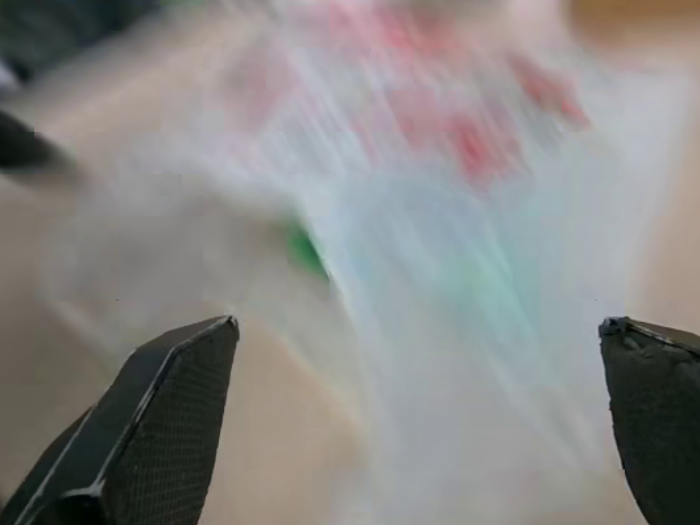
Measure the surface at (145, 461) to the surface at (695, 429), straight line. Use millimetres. ~72 mm.
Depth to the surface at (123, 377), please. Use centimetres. ~7.2 cm.
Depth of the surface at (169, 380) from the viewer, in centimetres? ~7.0 cm.
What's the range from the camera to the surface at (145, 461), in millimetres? ~64 mm.
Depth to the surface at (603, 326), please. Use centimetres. ~9.8 cm.
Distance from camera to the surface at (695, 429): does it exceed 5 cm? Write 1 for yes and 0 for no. 1
